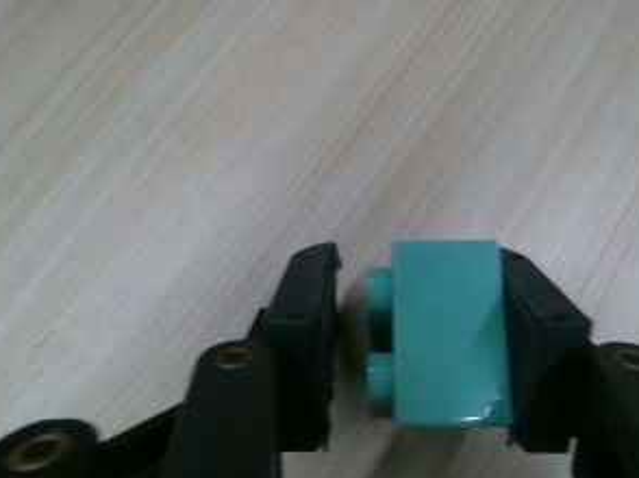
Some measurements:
Can you estimate how wide the teal toy brick seen at x=440, y=376 actually is?
=> 19 mm
how long the teal toy brick seen at x=440, y=376 in real life
=> 31 mm
Looking at this photo, what's the depth of the teal toy brick seen at x=440, y=376?
=> 77 mm
